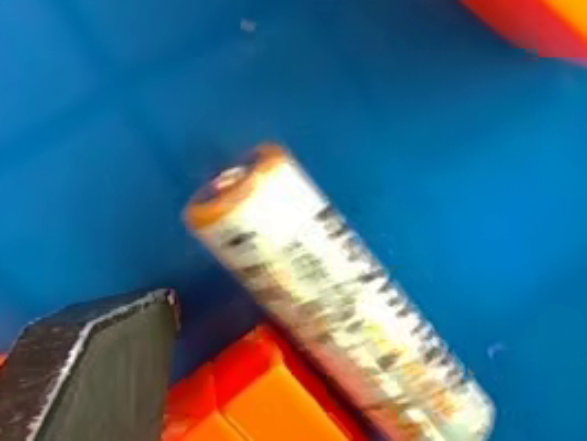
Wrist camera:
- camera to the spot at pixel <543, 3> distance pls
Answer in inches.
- 3.1 in, roughly.
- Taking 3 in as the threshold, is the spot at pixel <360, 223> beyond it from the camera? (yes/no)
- Yes.
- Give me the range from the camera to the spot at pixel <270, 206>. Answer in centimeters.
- 10.0 cm.
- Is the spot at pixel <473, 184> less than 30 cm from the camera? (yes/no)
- Yes.
